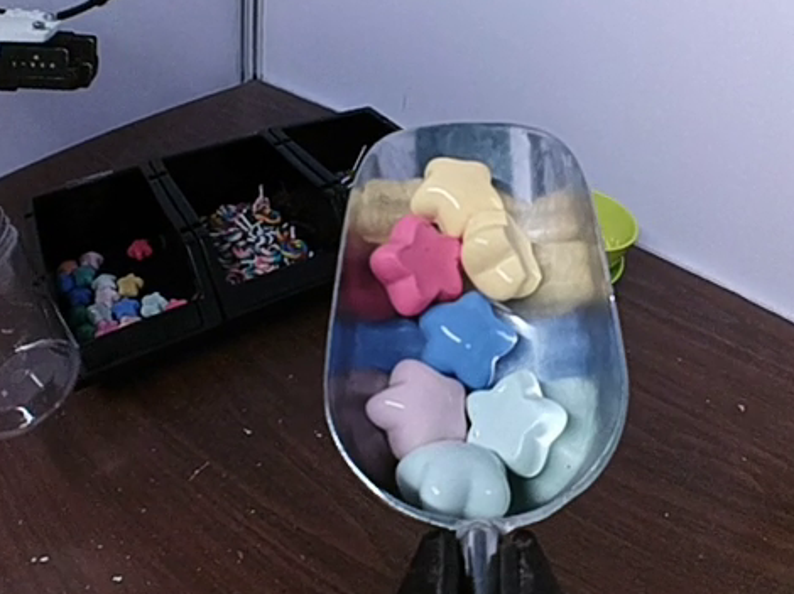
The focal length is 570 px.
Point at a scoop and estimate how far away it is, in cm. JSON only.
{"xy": [566, 323], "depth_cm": 13.1}
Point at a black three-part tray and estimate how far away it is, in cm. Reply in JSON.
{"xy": [156, 201], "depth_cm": 40.7}
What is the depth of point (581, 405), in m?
0.118
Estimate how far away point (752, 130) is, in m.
0.502
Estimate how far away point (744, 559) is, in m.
0.313
